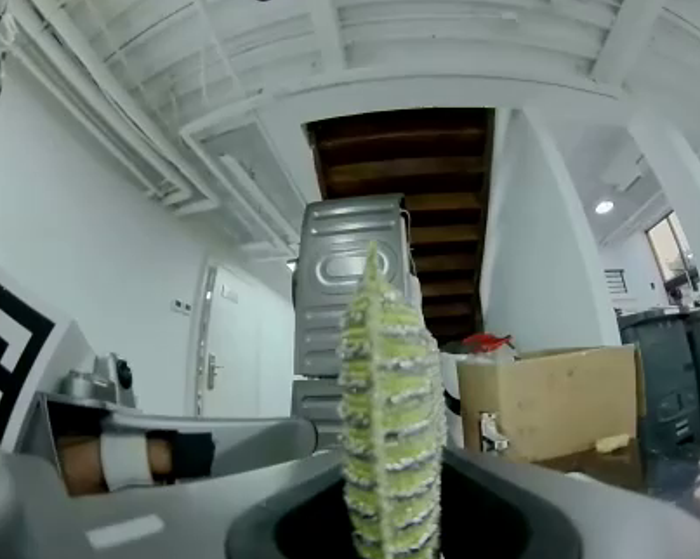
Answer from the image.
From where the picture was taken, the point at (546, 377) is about 57 centimetres away.
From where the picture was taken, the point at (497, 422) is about 58 centimetres away.
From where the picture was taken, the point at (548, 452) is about 50 centimetres away.
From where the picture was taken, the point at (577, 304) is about 92 centimetres away.
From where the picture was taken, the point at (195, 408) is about 209 centimetres away.
